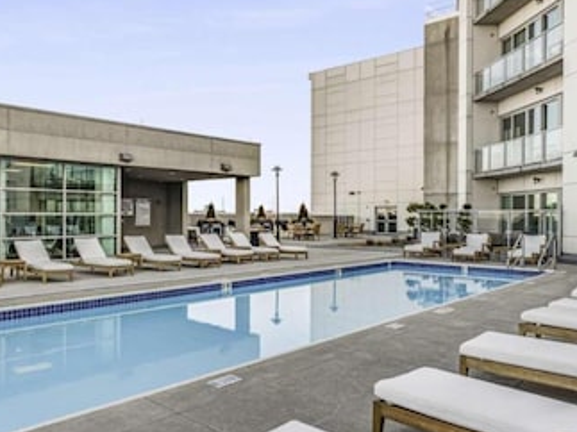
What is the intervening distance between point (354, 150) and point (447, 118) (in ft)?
28.8

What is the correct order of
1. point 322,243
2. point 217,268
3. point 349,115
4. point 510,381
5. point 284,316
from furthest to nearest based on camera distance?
point 349,115 > point 322,243 > point 217,268 > point 284,316 > point 510,381

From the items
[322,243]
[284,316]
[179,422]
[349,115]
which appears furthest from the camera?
[349,115]

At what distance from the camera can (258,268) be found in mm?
12582

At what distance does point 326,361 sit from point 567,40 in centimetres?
1343

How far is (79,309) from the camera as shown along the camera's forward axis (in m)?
8.05

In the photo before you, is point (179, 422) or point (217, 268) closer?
point (179, 422)

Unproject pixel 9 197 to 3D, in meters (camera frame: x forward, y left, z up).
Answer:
(12.53, 6.93, 0.47)

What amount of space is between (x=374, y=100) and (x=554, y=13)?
60.0ft

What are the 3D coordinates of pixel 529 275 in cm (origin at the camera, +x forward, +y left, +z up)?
(1273, -546, -137)

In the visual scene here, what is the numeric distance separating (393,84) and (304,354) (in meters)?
31.0

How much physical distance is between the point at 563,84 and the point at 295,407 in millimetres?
14351

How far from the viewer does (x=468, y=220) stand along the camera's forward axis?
1819 cm

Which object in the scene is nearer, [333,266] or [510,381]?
[510,381]

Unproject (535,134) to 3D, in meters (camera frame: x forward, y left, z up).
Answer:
(16.42, -7.18, 2.39)

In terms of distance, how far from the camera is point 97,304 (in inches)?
326

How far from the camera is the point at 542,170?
16.7 meters

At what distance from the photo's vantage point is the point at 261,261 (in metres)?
14.4

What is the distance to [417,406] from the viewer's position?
2960mm

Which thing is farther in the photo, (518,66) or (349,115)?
(349,115)

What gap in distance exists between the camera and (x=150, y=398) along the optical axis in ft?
12.4

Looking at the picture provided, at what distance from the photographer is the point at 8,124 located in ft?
39.5

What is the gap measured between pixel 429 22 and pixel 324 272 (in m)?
20.5
